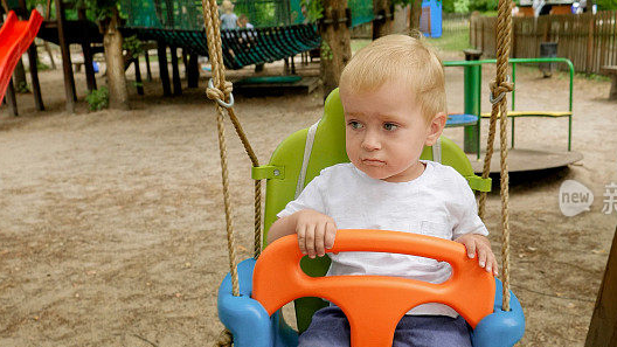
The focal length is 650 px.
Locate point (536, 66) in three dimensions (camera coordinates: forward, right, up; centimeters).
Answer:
(1615, 576, 271)

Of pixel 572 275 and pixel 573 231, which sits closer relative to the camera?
pixel 572 275

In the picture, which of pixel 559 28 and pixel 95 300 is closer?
pixel 95 300

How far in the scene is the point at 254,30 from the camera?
1039 centimetres

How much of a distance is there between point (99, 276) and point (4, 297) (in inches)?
20.4

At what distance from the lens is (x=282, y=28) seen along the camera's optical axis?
33.9 ft

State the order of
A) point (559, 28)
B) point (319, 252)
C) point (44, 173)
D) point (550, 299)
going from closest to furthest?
point (319, 252), point (550, 299), point (44, 173), point (559, 28)

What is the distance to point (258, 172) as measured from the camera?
1.91 meters

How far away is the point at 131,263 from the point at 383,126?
2936 millimetres

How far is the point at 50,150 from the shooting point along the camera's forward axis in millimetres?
8011

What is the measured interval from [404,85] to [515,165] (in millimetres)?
4100

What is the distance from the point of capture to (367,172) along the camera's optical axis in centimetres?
170

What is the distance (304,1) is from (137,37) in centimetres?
274

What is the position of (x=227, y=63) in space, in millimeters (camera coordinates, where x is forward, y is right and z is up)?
(11579, -1412, 1920)

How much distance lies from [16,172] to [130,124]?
2799 mm

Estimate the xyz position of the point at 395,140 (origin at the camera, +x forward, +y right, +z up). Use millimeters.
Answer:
(1613, 218, 81)

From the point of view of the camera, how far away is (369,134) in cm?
162

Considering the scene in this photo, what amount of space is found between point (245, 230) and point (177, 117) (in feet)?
18.5

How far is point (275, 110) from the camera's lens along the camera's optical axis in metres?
10.3

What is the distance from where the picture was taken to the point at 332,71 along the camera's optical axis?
34.5 feet

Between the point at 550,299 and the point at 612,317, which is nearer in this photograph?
the point at 612,317

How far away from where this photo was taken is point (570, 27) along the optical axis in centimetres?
1445

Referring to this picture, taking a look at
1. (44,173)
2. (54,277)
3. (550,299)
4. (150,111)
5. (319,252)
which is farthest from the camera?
(150,111)
